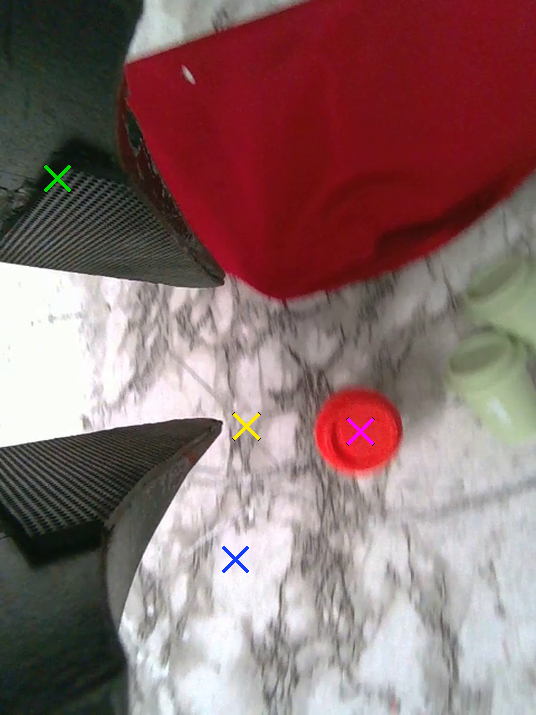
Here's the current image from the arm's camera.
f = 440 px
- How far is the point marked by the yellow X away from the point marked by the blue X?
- about 7.2 cm
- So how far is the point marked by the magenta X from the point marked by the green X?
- about 15.3 cm
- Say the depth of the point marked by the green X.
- about 6.1 cm
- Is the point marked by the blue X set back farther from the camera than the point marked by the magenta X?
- yes
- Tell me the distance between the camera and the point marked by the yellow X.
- about 22.2 cm
